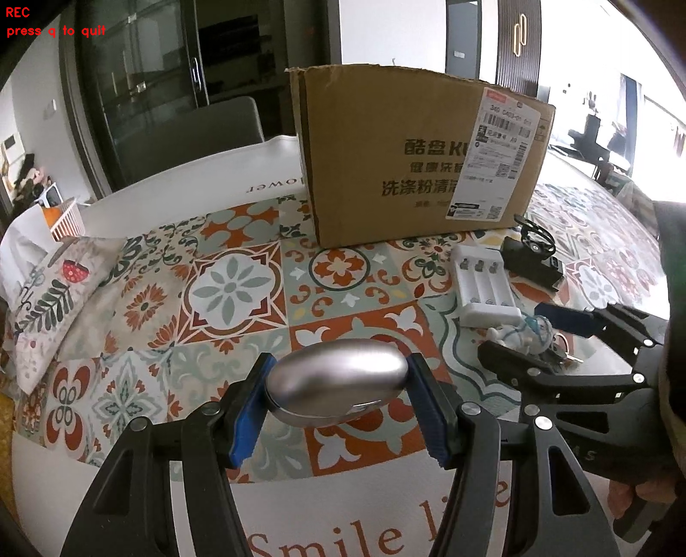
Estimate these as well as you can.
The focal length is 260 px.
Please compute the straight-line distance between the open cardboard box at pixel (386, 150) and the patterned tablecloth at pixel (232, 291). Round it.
6 inches
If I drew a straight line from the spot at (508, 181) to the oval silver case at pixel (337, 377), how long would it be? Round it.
9 inches
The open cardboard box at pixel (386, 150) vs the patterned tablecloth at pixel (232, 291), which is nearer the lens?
the open cardboard box
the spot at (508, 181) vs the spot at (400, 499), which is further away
the spot at (508, 181)
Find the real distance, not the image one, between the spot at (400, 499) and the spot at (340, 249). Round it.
8 inches
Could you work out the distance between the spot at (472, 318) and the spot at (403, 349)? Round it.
2 inches
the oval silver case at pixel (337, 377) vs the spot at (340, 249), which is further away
the spot at (340, 249)
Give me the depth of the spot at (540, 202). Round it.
12 inches
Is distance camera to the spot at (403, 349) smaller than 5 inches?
no
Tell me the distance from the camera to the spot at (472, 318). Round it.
6 inches
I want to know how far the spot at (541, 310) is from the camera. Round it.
6 inches
